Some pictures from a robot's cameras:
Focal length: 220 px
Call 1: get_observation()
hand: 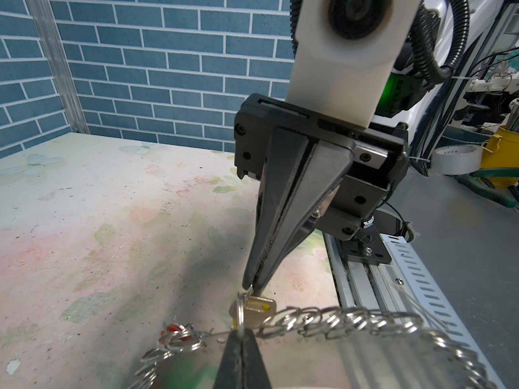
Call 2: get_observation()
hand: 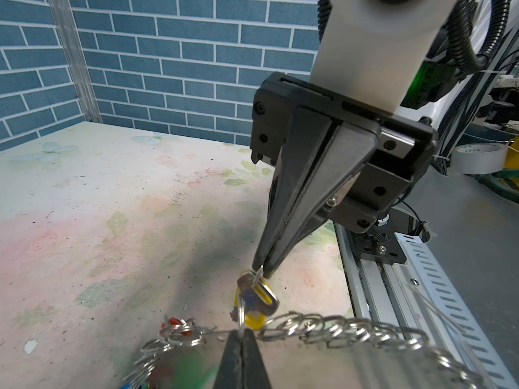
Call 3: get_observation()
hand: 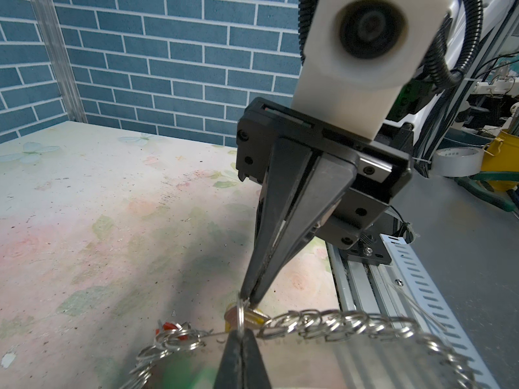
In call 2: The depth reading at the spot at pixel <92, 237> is 280 millimeters.
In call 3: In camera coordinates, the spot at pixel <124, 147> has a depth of 517 millimeters.
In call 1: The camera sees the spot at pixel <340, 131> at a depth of 129 millimeters.
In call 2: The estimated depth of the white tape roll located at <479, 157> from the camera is 573 millimeters.
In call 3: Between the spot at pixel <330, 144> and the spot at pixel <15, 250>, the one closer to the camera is the spot at pixel <330, 144>.
